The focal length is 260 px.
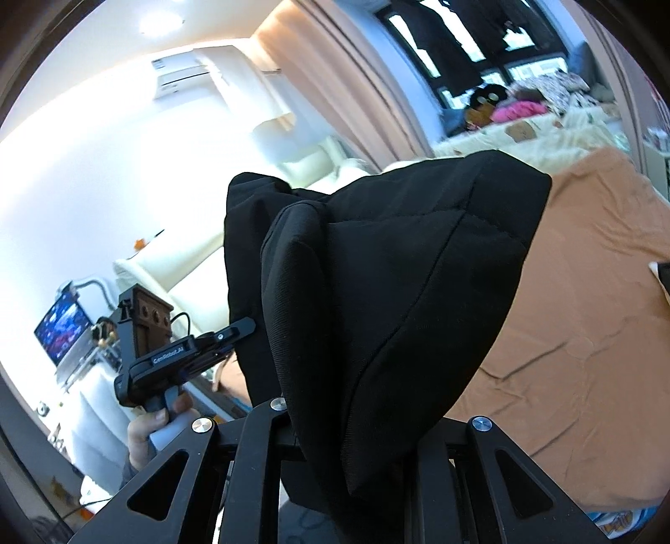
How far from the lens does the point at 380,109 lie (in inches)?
58.00

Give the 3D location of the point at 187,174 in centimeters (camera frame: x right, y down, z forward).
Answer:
(-87.4, -66.5, 122.3)

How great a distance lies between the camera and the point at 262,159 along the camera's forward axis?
1.594m

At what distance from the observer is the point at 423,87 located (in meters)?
1.825

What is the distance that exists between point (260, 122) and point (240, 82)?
14.19 inches

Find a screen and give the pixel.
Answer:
(63, 324)

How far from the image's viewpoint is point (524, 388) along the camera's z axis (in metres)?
0.305

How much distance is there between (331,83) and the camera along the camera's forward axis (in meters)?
1.482

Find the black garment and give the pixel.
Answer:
[397,301]

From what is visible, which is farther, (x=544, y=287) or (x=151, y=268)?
(x=151, y=268)

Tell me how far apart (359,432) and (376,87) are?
1.917 meters

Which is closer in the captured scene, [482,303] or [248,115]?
[482,303]

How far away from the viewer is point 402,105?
139.5 centimetres

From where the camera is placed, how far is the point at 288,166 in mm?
1594

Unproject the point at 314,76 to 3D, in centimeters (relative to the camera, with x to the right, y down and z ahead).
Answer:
(-17.6, -162.7, 148.8)

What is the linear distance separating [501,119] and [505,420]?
1.881m

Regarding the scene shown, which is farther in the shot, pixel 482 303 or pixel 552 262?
pixel 552 262

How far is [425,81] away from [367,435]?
287.5 cm

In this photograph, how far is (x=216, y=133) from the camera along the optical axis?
1346 millimetres
